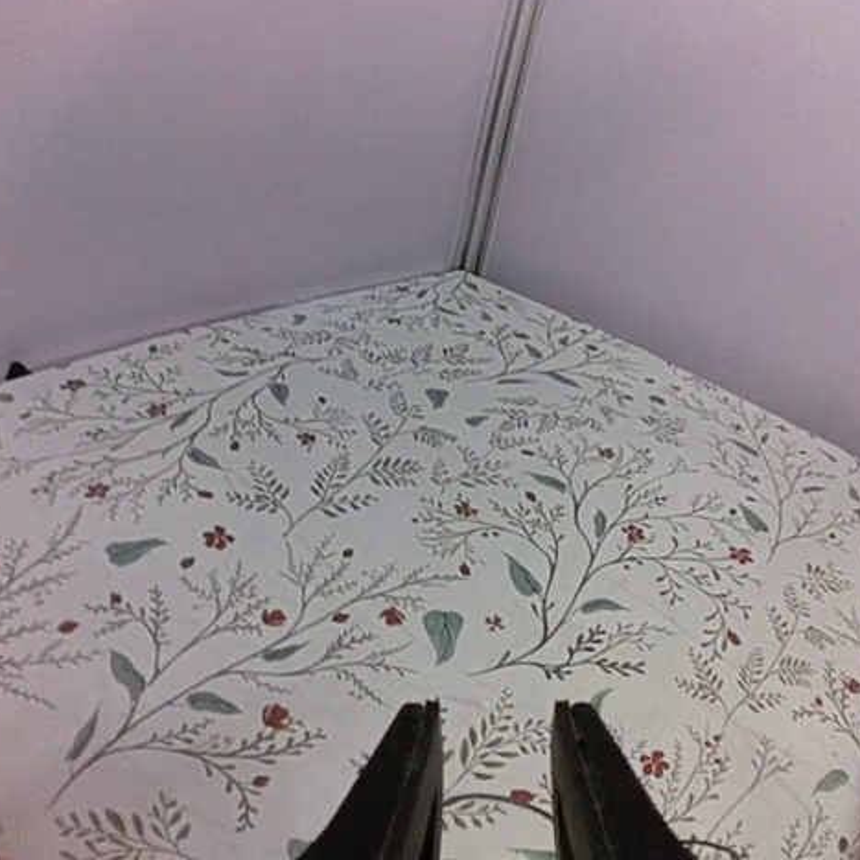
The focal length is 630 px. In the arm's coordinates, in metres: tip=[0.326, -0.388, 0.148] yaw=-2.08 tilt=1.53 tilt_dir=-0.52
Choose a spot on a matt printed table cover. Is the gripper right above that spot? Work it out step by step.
Matt printed table cover: pixel (220, 542)
Spot straight below the gripper: below the image
Error right in the image ≈ -0.116 m
Error up in the image ≈ 0.171 m
Image right, in the arm's axes = (cos(yaw), sin(yaw)) = (cos(-2.08), sin(-2.08)) = (-0.487, -0.873)
Image up, in the arm's axes = (-sin(yaw), cos(yaw)) = (0.873, -0.487)
Move = error right * image right + error up * image up = -0.116 * (-0.487, -0.873) + 0.171 * (0.873, -0.487) = (0.206, 0.018) m
Target = tip + move = (0.326, -0.388) + (0.206, 0.018) = (0.532, -0.370) m
Length of the move = sqrt(0.206^2 + 0.018^2) = 0.207 m
Lined up (within 0.02 m)? 0.207 >= 0.02, so no
